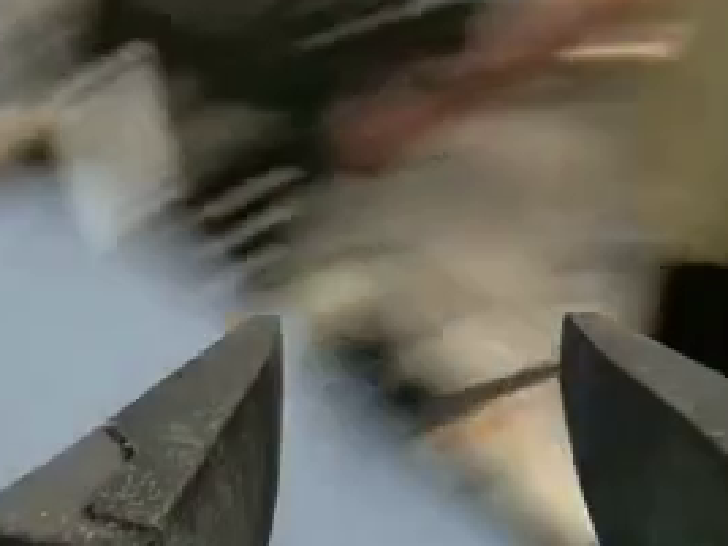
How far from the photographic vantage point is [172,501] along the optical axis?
0.206ft

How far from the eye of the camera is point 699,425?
76 millimetres

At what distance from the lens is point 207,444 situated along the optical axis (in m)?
0.071

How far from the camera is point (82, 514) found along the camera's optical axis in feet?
0.197

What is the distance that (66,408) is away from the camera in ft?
1.336

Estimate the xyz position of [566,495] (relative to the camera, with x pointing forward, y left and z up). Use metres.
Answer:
(0.417, -0.093, -0.101)

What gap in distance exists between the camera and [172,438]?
72mm

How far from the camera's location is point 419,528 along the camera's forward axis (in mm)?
380

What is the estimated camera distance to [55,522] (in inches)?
2.30

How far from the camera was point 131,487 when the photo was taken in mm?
64
